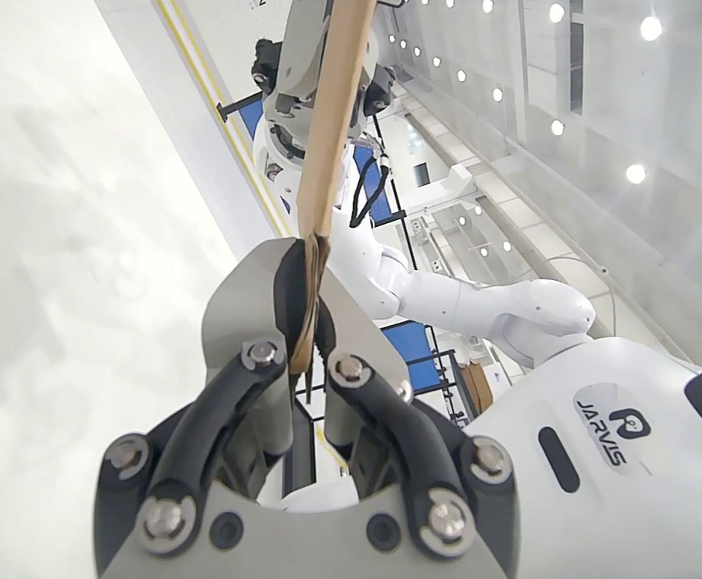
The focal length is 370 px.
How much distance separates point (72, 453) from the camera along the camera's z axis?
0.273 m

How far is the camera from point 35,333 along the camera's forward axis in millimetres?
266

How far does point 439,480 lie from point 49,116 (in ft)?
1.533

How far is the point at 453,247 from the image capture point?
6155mm

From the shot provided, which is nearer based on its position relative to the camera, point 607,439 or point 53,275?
point 53,275

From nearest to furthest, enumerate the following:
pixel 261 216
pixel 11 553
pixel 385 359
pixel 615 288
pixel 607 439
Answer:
pixel 385 359, pixel 11 553, pixel 607 439, pixel 261 216, pixel 615 288

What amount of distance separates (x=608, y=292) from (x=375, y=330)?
5408 millimetres

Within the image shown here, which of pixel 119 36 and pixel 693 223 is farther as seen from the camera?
pixel 693 223

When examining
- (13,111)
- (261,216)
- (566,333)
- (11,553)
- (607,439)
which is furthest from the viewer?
(261,216)

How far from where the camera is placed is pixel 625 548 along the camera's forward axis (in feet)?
1.152

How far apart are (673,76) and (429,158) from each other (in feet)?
11.723

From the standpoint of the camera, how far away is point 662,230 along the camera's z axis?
3819 millimetres

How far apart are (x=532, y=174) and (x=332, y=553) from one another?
19.721 ft

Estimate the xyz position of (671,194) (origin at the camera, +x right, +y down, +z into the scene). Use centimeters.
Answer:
(298.9, -88.7, 357.1)

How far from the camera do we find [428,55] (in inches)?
253.03

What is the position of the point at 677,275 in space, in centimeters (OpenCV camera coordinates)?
(321.8, -13.3, 382.4)

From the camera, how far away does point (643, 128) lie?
355.7cm

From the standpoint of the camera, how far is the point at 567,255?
197.03 inches

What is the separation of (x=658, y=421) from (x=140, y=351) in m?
0.542

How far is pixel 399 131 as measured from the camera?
6390 millimetres

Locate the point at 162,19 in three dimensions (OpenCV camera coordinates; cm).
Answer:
(-125.8, -182.2, 222.3)

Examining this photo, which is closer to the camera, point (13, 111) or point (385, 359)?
point (385, 359)

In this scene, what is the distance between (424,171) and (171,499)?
6737 mm
